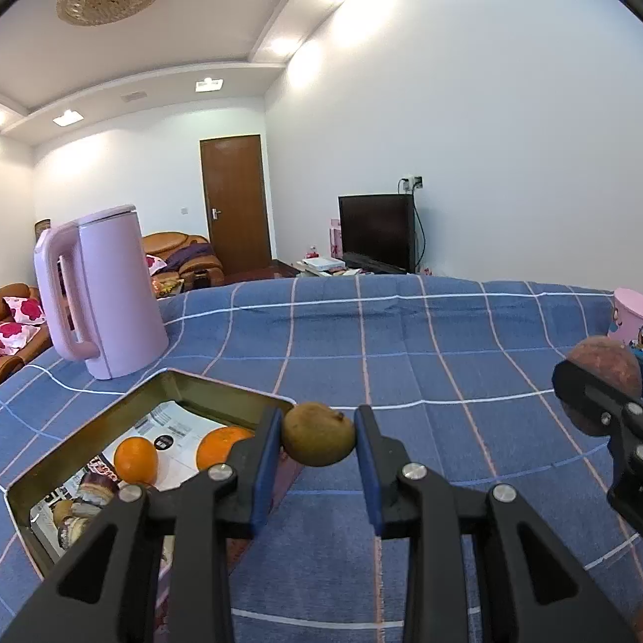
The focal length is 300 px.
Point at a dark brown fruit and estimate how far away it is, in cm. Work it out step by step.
Position in the image: (319, 436)
Edges: (318, 403), (318, 466)
Size in pixels = 466 - 403 = 63 px
Real size ≈ 2.3 cm
Depth = focal length * real size / size in pixels = 300 * 2.3 / 63 = 11.0 cm
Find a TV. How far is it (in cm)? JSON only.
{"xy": [379, 235], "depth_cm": 172.6}
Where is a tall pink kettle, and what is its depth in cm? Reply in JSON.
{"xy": [118, 336], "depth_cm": 32.3}
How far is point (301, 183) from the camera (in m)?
2.942
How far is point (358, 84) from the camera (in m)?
1.599
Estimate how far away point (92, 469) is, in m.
0.179
